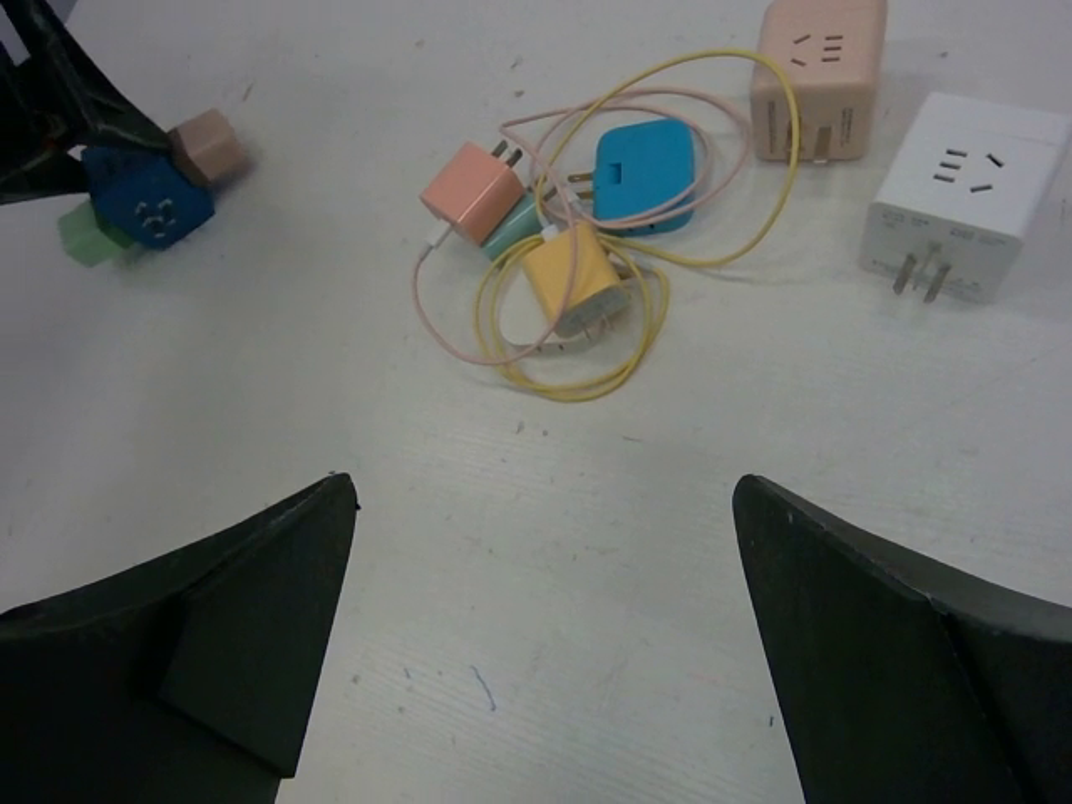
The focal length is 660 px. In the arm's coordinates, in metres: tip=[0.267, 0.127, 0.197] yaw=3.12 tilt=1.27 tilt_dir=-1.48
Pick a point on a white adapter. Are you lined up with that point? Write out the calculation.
White adapter: at (977, 163)
Going straight down, the gripper lands at: (681, 584)
Offset right in the picture ≈ 0.142 m
Offset up in the picture ≈ 0.151 m
Picture right, in the arm's axes = (cos(yaw), sin(yaw)) = (cos(3.12), sin(3.12)) = (-1.000, 0.022)
Picture up, in the arm's axes = (-sin(yaw), cos(yaw)) = (-0.022, -1.000)
Move = offset right * picture right + offset up * picture up = 0.142 * (-1.000, 0.022) + 0.151 * (-0.022, -1.000) = (-0.145, -0.148) m
Goal = tip + move = (0.267, 0.127) + (-0.145, -0.148) = (0.122, -0.021) m
Distance to move = sqrt((-0.145)^2 + (-0.148)^2) = 0.207 m
Lined up (within 0.02 m)? 0.207 >= 0.02, so no
